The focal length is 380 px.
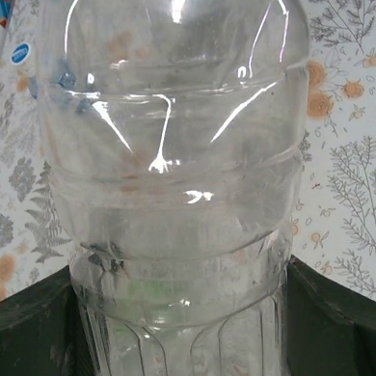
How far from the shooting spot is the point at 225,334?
82mm

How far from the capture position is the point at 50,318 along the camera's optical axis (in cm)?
8.5

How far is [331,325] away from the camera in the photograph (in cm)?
7.8

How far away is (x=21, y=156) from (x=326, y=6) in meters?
0.485

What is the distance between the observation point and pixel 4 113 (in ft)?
2.166

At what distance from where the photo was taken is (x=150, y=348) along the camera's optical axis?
0.260ft

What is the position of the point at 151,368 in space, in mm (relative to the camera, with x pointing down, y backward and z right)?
(39, -80, -8)

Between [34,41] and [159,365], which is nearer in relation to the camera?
[159,365]

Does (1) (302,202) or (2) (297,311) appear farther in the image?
(1) (302,202)

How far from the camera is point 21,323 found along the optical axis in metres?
0.074

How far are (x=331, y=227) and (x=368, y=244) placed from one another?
0.124 ft

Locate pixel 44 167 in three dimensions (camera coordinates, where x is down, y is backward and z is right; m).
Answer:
(-0.031, -0.574, -0.217)

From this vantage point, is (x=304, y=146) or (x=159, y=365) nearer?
(x=159, y=365)

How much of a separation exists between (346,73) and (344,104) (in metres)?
0.037

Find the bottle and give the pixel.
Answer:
(173, 165)

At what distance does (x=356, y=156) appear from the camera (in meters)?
0.383

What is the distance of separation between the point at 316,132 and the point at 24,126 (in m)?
0.463

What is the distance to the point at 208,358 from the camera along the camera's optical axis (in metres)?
0.081
